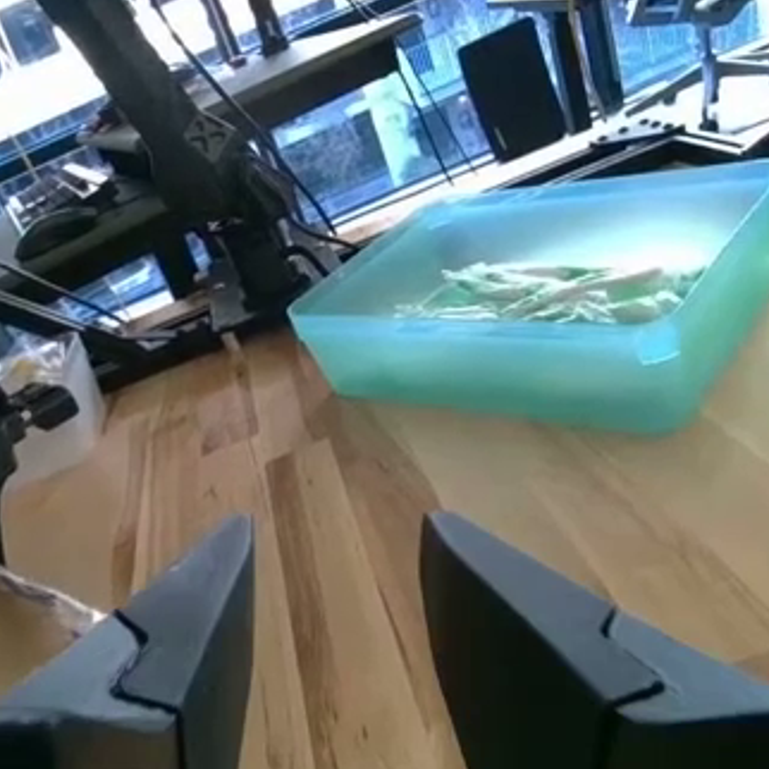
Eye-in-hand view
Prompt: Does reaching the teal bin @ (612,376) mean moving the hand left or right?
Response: right

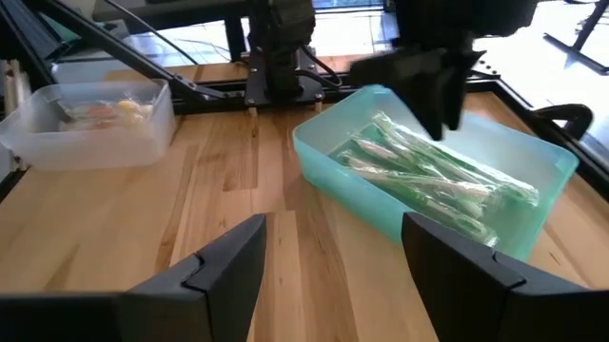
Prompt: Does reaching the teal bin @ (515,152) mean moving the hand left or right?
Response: right

